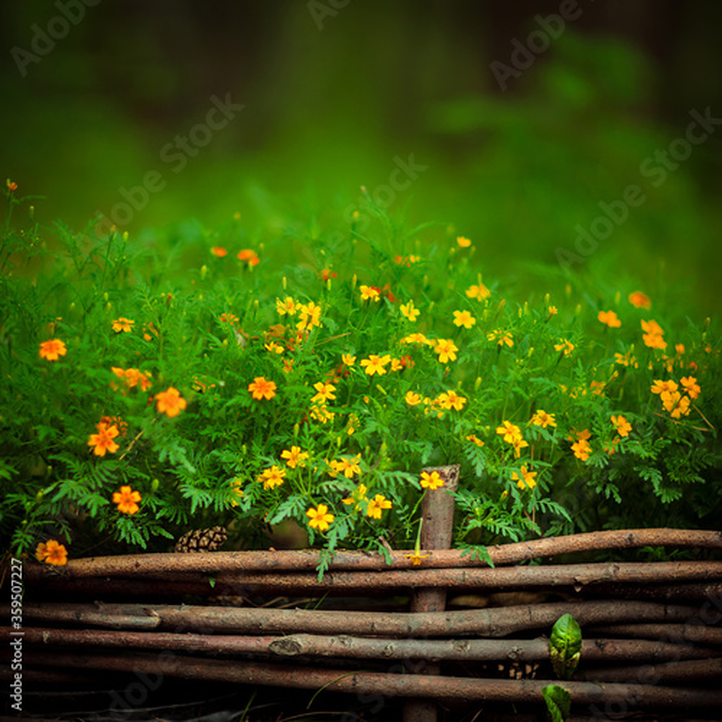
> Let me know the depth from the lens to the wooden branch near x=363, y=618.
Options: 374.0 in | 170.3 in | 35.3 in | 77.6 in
35.3 in
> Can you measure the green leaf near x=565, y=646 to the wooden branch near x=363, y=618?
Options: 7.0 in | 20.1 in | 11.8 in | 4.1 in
7.0 in
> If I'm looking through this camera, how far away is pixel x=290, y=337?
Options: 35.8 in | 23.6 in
35.8 in
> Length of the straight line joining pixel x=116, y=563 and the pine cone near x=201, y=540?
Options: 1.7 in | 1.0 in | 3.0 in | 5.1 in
3.0 in
